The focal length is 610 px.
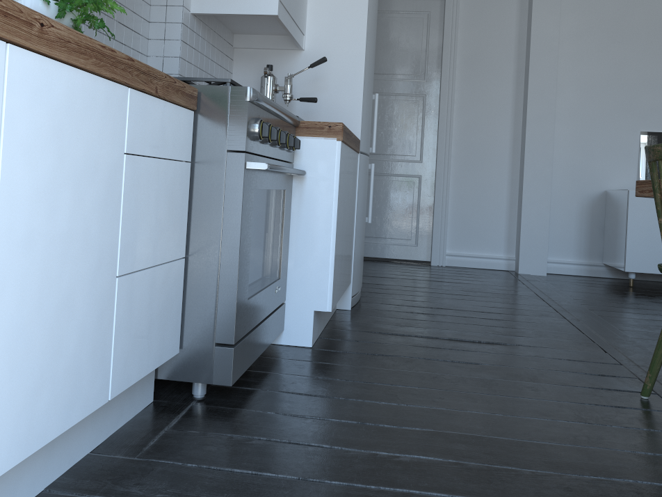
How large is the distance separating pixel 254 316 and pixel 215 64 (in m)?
1.49

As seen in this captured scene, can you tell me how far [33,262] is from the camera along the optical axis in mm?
1026

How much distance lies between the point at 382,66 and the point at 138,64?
169 inches

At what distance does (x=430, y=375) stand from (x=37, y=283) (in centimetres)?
144

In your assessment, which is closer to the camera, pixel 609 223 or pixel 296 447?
pixel 296 447

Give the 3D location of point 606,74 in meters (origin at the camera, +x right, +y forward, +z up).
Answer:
(2.33, 5.03, 1.46)

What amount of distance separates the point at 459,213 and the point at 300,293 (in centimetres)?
316

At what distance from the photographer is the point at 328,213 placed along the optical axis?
2.38 meters

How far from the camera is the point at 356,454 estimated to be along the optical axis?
59.4 inches

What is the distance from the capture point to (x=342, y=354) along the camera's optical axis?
93.7 inches

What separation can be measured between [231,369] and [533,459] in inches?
31.8

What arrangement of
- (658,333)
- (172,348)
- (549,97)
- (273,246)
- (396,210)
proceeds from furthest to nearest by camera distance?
(396,210)
(549,97)
(658,333)
(273,246)
(172,348)

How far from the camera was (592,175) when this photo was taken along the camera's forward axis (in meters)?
5.12

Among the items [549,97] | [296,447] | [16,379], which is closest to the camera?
[16,379]

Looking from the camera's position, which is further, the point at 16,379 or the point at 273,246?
the point at 273,246

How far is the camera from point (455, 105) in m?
5.21

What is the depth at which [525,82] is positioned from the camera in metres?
5.07

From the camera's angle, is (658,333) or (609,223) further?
(609,223)

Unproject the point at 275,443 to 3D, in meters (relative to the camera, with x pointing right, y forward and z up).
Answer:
(-0.13, 1.55, -0.47)

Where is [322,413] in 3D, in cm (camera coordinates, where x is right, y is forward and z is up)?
(-2, 175, -45)

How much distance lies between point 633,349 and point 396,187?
2.96m

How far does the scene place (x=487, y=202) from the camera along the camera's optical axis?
526cm

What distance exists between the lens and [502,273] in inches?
199
